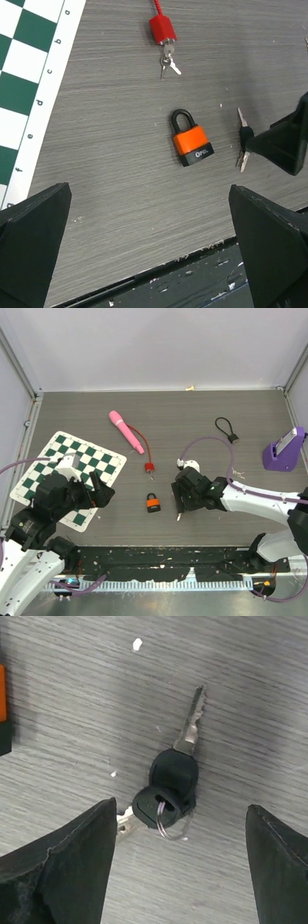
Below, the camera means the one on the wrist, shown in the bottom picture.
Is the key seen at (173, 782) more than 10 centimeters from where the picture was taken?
yes

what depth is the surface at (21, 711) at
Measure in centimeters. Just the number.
17.3

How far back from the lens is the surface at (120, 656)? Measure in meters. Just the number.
0.153

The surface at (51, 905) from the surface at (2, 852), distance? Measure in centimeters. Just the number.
14.4

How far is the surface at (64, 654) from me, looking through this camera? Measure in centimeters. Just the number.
15.8

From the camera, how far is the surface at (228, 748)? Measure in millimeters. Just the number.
158

